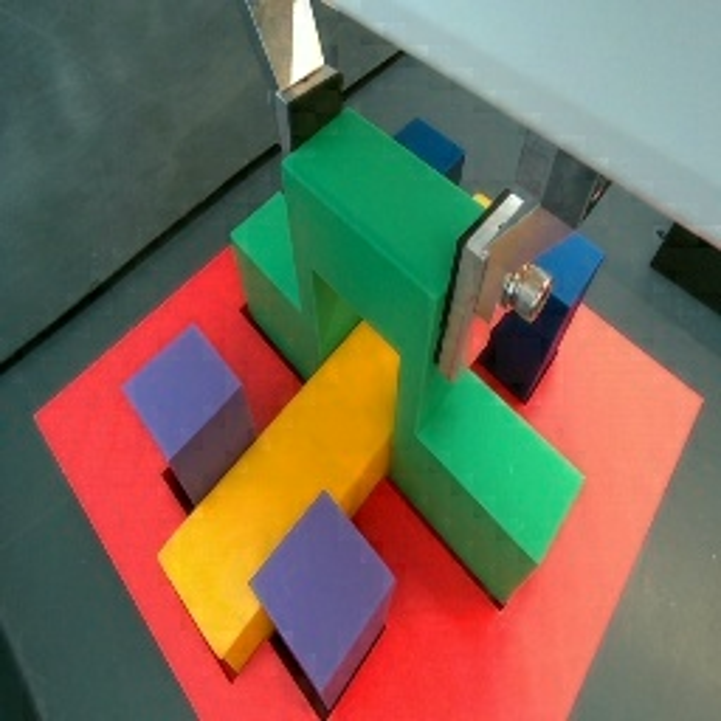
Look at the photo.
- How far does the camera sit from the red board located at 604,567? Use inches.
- approximately 7.0 inches
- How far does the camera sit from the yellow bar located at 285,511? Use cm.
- approximately 16.0 centimeters
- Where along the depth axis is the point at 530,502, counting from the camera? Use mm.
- approximately 147 millimeters
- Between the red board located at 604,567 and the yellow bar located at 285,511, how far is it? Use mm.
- approximately 130 millimeters
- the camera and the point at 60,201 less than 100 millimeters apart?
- no
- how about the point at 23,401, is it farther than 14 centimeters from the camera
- yes
